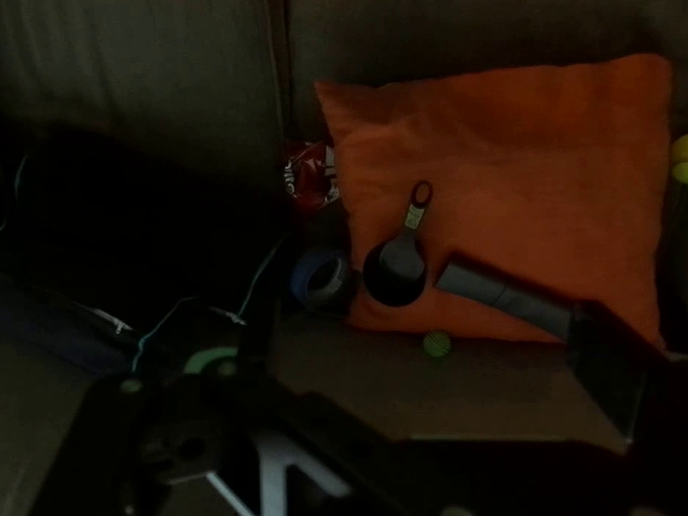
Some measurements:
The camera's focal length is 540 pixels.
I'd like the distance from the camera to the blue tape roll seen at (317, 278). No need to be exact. 86 cm
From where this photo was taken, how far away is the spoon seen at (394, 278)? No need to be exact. 69 cm
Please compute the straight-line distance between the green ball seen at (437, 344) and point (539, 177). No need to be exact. 28 cm
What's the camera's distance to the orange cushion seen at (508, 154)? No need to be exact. 61 cm
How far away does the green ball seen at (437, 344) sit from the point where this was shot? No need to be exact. 77 cm
